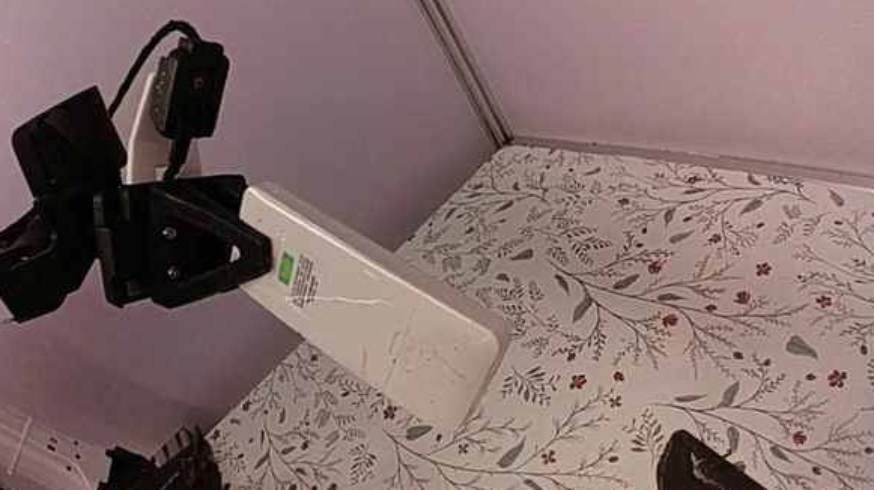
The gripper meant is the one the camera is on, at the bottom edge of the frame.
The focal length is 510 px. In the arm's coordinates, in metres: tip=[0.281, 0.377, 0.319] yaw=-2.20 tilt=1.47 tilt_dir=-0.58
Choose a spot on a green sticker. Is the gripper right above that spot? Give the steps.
Green sticker: pixel (285, 275)
Going straight down, the gripper lands: below the picture
Error right in the picture: about -0.081 m
Error up in the picture: about 0.122 m
Picture right, in the arm's axes = (cos(yaw), sin(yaw)) = (cos(-2.20), sin(-2.20)) = (-0.589, -0.808)
Picture up, in the arm's axes = (-sin(yaw), cos(yaw)) = (0.808, -0.589)
Move = error right * picture right + error up * picture up = -0.081 * (-0.589, -0.808) + 0.122 * (0.808, -0.589) = (0.146, -0.006) m
Goal = tip + move = (0.281, 0.377) + (0.146, -0.006) = (0.427, 0.371) m
Distance to move = sqrt(0.146^2 + (-0.006)^2) = 0.146 m
Lined up (within 0.02 m)? 0.146 >= 0.02, so no
